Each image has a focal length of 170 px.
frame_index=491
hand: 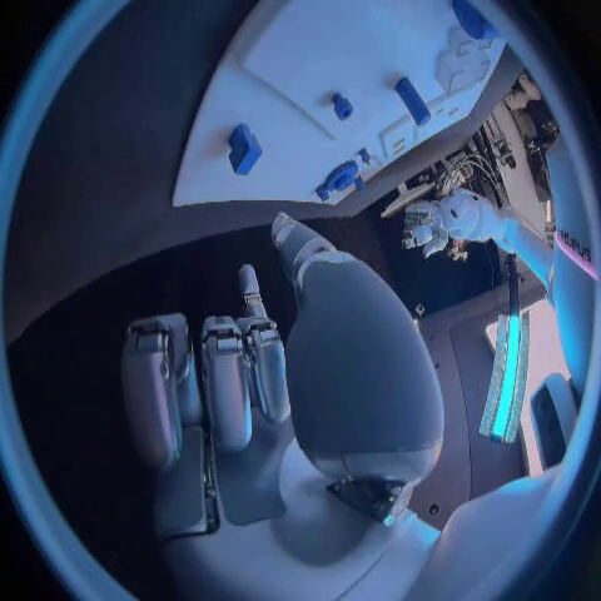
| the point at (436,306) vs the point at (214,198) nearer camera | The point at (214,198). |
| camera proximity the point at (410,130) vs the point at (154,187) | The point at (154,187). |
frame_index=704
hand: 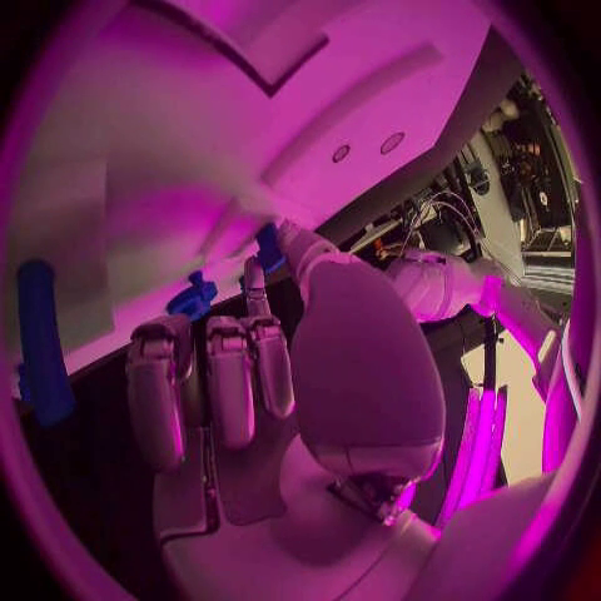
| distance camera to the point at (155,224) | 6.3 cm. |
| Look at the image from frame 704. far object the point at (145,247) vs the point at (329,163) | The point at (329,163). |
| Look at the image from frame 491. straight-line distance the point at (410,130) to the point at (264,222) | 29.0 cm. |
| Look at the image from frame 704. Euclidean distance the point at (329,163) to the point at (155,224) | 10.3 cm. |
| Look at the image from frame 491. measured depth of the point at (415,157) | 31.9 cm. |
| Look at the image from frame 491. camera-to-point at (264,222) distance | 30.7 cm. |
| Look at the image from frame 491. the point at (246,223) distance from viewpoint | 26.8 cm. |
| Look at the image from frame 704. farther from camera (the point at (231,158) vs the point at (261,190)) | The point at (261,190). |
